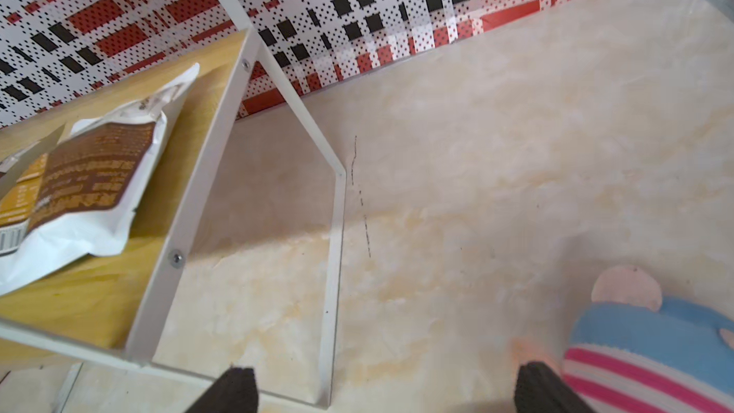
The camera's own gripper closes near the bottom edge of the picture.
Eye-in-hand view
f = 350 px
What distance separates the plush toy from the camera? 0.134 m
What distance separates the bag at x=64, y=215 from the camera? 0.143 m
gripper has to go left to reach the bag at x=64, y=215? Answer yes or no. yes
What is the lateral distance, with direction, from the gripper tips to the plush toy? 0.122 m to the right
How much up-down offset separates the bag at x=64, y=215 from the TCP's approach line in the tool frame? 0.017 m up
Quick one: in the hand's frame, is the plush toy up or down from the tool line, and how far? 0.037 m down
